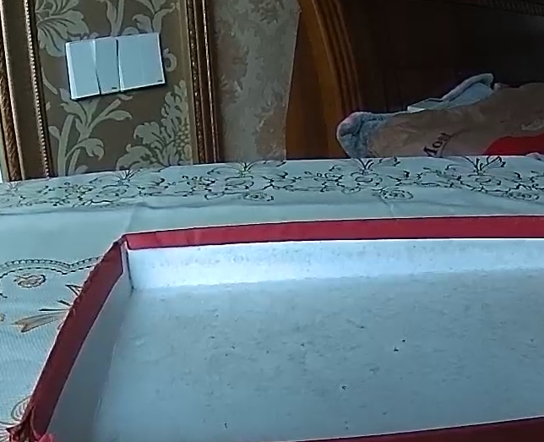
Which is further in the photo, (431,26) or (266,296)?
(431,26)

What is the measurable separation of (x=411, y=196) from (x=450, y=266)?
0.17 meters

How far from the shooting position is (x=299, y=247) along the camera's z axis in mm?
374

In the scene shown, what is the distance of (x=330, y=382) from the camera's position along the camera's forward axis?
278 millimetres

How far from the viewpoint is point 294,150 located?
135.1cm

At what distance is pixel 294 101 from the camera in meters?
1.31

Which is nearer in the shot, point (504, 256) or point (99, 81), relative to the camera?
point (504, 256)

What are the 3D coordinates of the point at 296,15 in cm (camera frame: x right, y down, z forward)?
(5.9, -45.4, 134.9)

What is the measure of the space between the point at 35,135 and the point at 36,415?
76.5 centimetres

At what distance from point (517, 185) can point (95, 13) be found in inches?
26.87

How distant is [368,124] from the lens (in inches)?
49.45

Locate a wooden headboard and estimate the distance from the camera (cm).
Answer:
[411,24], 148.6 cm

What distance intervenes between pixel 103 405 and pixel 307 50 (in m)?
1.11

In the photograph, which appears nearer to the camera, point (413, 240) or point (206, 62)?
point (413, 240)

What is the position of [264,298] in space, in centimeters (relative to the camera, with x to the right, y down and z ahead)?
(-0.4, 4.4, 35.6)

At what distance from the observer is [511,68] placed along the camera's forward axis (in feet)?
6.37

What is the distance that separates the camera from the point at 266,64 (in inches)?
51.09

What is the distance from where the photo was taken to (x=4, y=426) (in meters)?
0.25
